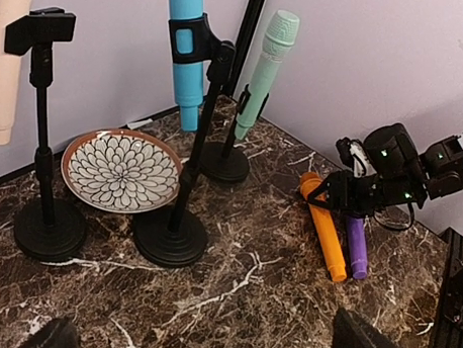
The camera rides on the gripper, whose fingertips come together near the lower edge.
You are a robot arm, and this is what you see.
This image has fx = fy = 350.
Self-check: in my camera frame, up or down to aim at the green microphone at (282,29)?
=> Up
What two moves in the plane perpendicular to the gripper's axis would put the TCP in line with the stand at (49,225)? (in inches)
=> 8.3 inches left / 7.4 inches down
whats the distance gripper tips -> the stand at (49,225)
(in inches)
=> ~16.4 inches
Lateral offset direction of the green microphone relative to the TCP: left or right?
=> Right
